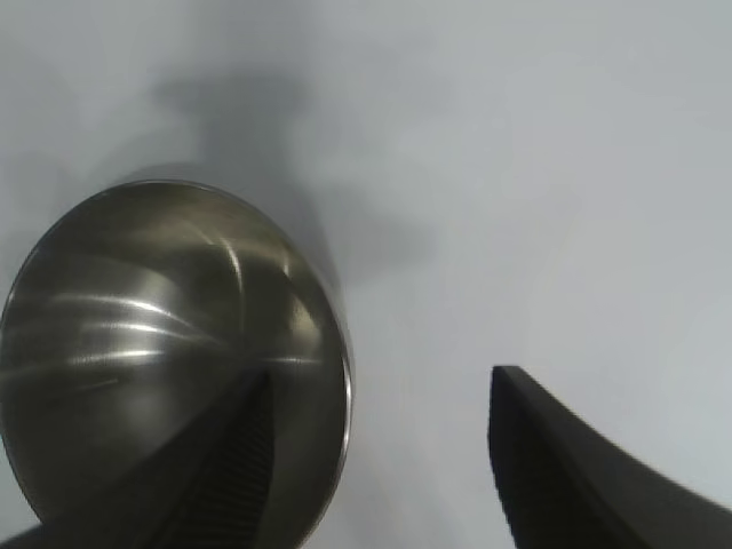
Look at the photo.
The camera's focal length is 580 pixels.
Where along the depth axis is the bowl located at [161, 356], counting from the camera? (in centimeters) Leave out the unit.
37.4
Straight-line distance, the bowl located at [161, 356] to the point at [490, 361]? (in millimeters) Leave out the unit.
204
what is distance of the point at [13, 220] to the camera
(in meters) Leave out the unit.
0.417
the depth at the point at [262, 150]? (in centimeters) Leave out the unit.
38.0
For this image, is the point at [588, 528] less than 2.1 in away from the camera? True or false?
False.
